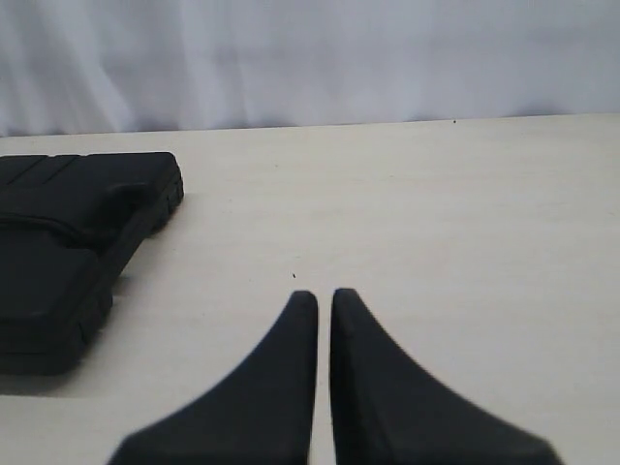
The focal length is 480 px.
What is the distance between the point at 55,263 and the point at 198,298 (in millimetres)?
112

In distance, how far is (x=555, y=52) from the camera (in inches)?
25.46

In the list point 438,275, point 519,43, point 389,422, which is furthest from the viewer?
point 519,43

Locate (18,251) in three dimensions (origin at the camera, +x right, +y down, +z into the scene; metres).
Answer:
(-0.227, 0.029, 0.378)

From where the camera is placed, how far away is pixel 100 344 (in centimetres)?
37.4

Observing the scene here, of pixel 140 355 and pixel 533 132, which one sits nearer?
pixel 140 355

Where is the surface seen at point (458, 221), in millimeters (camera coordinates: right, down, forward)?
(151, 8, 484)

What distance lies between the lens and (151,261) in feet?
1.510

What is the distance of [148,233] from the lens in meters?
0.498

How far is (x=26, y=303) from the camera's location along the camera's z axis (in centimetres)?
32.7

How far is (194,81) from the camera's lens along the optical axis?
2.279ft

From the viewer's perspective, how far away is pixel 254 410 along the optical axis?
6.4 centimetres

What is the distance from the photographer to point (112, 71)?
693 mm

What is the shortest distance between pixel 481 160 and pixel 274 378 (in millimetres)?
568

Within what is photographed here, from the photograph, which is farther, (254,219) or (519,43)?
(519,43)

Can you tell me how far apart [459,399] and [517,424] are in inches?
10.64

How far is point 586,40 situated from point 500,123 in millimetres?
146

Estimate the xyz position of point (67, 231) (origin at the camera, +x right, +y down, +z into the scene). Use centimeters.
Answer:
(-20.0, 1.4, 39.9)

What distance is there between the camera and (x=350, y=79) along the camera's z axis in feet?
2.229

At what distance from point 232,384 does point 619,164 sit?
2.027ft

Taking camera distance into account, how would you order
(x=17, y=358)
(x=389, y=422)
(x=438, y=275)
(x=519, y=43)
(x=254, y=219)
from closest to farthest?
(x=389, y=422), (x=17, y=358), (x=438, y=275), (x=254, y=219), (x=519, y=43)

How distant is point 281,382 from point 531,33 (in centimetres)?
68.7

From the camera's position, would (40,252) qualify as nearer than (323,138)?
Yes
